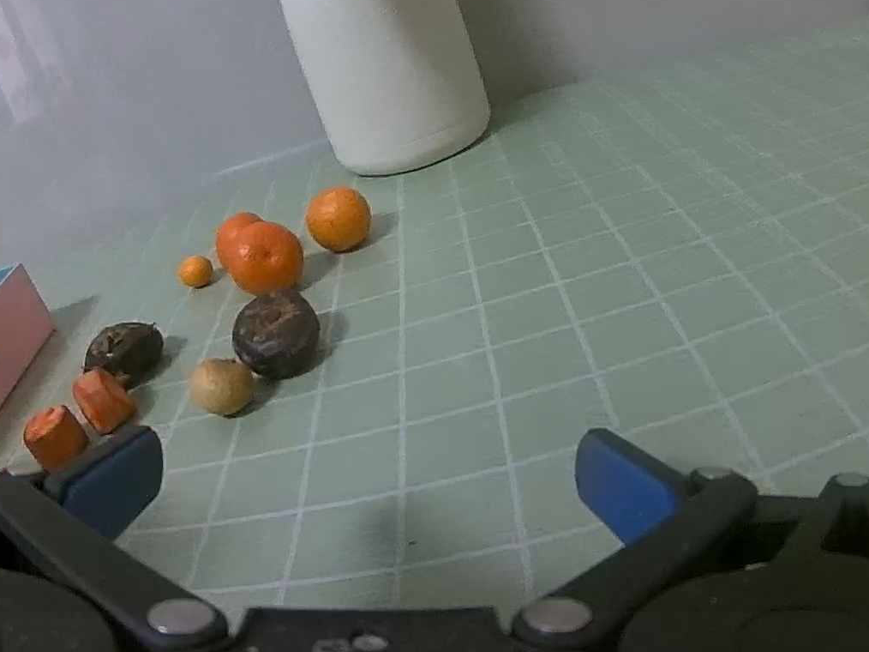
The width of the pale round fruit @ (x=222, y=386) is 2.8 cm.
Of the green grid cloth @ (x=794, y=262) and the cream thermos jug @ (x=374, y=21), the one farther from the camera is the cream thermos jug.
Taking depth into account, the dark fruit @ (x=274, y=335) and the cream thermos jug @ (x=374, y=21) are 23.8 cm apart.
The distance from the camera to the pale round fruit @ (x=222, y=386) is 26.0 cm.
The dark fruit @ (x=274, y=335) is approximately 4.0 cm in width.
